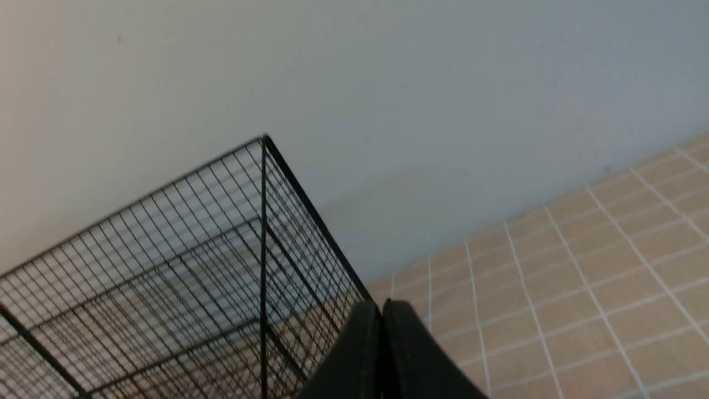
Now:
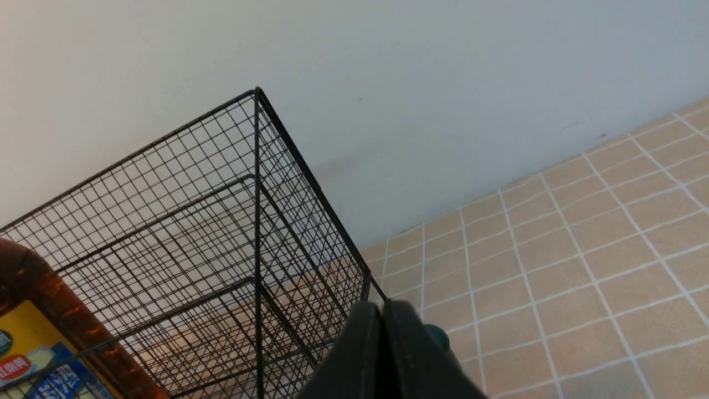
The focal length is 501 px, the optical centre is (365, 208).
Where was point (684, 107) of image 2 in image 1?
[684, 139]
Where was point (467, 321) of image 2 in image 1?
[476, 355]
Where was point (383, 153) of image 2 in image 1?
[388, 189]
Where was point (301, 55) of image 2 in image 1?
[307, 95]
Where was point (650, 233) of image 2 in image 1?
[657, 265]
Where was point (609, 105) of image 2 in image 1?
[609, 139]
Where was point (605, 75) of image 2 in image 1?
[604, 109]
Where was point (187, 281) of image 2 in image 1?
[194, 319]
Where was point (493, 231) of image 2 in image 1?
[500, 265]
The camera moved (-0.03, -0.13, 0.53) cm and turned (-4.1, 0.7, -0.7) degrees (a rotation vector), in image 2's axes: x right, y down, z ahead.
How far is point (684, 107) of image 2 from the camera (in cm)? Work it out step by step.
Match in image 1: (684, 139)
Lens distortion: small
Corrected for the turn = (684, 139) rotated by (4.1, -0.7, 0.7) degrees = (680, 107)
Disparity in x = 680 - 684 = -4 px, too small to triangulate
Depth ≈ 52.8 cm
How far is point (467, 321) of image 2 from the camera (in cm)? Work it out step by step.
Match in image 1: (476, 355)
Lens distortion: small
Corrected for the turn = (476, 355) rotated by (4.1, -0.7, 0.7) degrees = (466, 318)
Disparity in y = 318 - 321 = -3 px, too small to triangulate
Depth ≈ 42.9 cm
